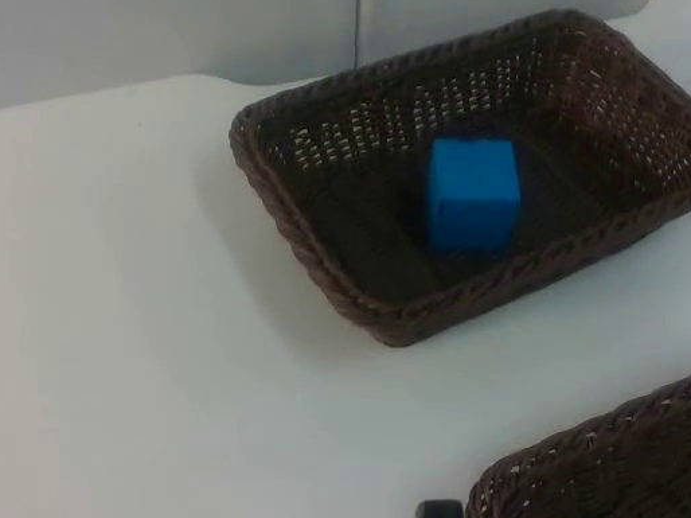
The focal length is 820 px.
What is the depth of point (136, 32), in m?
0.589
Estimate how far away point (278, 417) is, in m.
0.472
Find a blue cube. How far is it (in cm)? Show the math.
Position in the image: (473, 183)
Edges: (473, 140), (473, 249)
Apparent size = 249 - 140 = 109 px
Physical size: about 6.8 cm
Depth = focal length * physical size / apparent size = 820 * 6.8 / 109 = 51.2 cm
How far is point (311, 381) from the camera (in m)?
0.488
